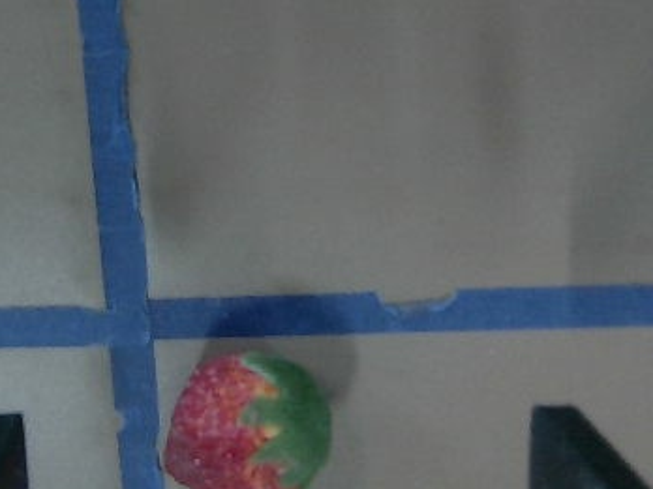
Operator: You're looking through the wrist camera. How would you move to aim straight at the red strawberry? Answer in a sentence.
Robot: Go 0.4 centimeters to the left and 0.4 centimeters down.
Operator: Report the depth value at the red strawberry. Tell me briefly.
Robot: Around 16.6 centimeters.
